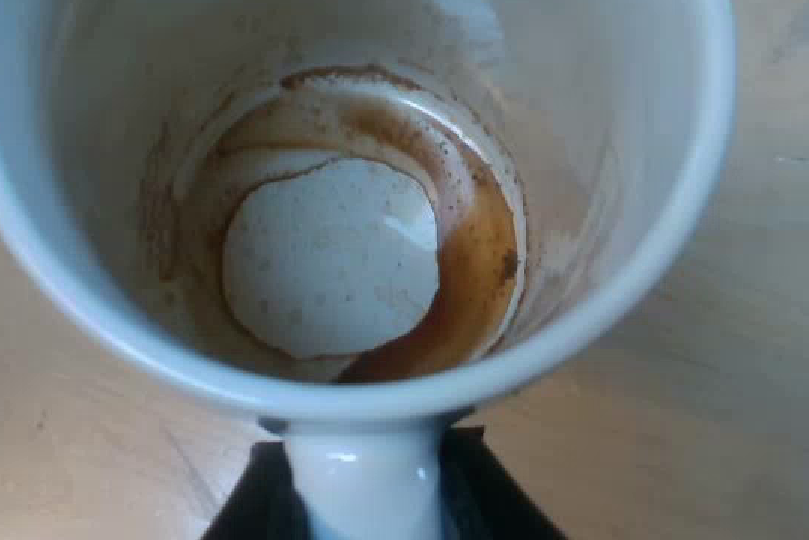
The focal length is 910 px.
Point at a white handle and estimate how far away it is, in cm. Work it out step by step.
Pixel: (370, 487)
Endpoints: (310, 532), (441, 528)
Span in pixels = sqrt((441 - 310)**2 + (532 - 528)**2) = 131 px
Physical span ~ 1.4 cm
Depth = focal length * physical span / span in pixels = 910 * 1.4 / 131 = 9.7 cm
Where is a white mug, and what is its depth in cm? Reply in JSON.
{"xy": [581, 35], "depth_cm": 12.5}
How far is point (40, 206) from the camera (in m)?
0.099
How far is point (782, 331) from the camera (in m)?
0.360
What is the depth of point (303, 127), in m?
0.164
